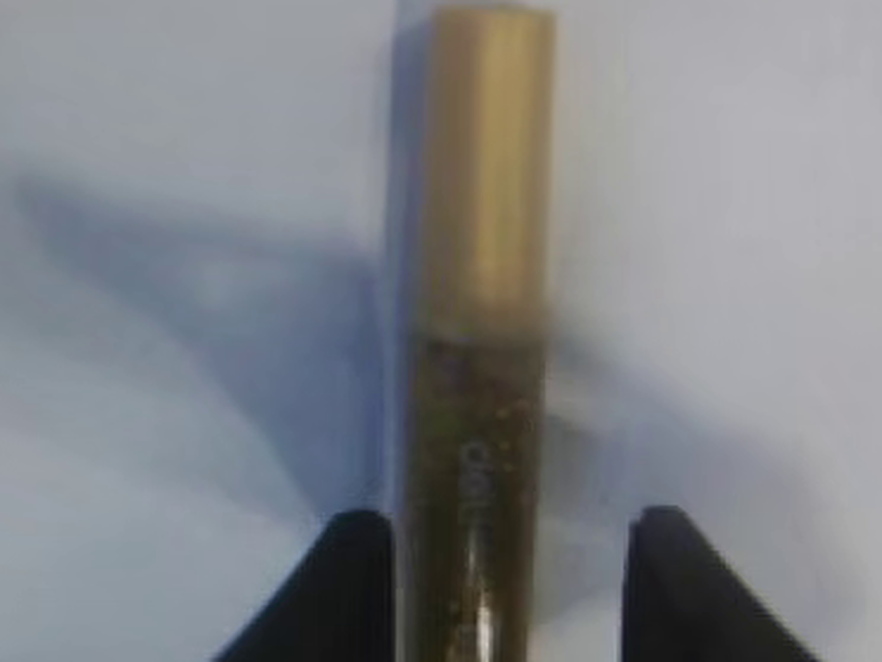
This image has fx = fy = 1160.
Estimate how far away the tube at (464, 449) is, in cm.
12.3
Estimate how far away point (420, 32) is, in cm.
11.5
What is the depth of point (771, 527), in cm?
13.4
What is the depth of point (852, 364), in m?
0.129
